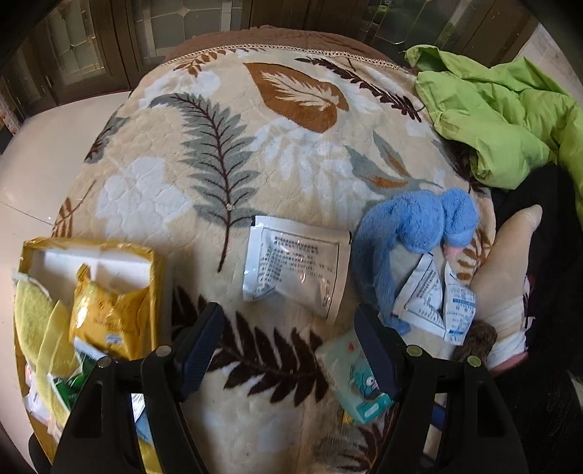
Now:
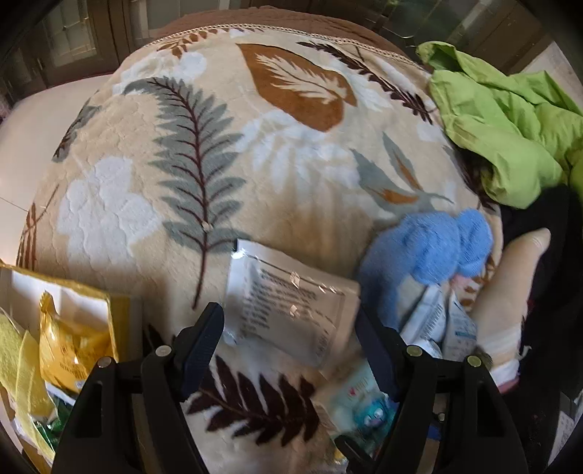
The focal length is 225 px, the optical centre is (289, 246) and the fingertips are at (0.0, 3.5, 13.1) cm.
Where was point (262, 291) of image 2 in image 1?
[276, 253]
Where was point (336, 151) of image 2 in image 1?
[332, 147]
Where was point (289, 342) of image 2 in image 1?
[299, 297]
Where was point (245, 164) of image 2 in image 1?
[258, 160]
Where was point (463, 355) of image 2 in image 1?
[463, 321]
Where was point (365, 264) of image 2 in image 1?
[359, 233]
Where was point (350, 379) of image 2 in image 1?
[350, 333]
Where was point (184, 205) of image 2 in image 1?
[210, 192]
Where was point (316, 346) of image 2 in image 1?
[322, 298]
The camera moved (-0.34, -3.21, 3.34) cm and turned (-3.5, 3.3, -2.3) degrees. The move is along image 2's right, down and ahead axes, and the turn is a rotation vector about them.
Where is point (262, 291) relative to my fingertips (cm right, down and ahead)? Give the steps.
In image 1: (276, 253)
Lens distortion: small
Corrected for the turn = (276, 253) rotated by (3.5, -3.3, 2.3) degrees = (263, 238)
Parallax in y = 238 - 291 = -53 px
Pixels from centre = 238 - 246 = -8 px
Depth = (focal length * move down - pixels from centre * move ahead) / parallax = (225 * (-3.21) - (-8) * 3.34) / (-53) = (-722.25 - (-26.72)) / (-53) = -695.53 / (-53) = 13.1 cm
Right of the camera = (x - centre x) * depth / focal length = (262 - 289) * 13.1 / 225 = -1.6 cm
Down from the camera = (y - centre y) * depth / focal length = (291 - 246) * 13.1 / 225 = 2.6 cm
Offset = (right, down, depth) - fingertips = (-1.6, 2.6, 13.1) - (0.0, 3.5, 13.1) = (-1.6, -0.9, 0.0) cm
Is that point where the fingertips would close? yes
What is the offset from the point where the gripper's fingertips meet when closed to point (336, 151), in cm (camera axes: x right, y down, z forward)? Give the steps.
In image 1: (332, 147)
Lens distortion: too large to triangulate
Depth by eye ≈ 17.4 cm
Right of the camera ≈ 4.0 cm
Down from the camera ≈ -8.0 cm
Offset = (right, down, depth) - fingertips = (4.0, -8.0, 17.4) - (0.0, 3.5, 13.1) = (4.0, -11.5, 4.3) cm
Is that point where the fingertips would close? no
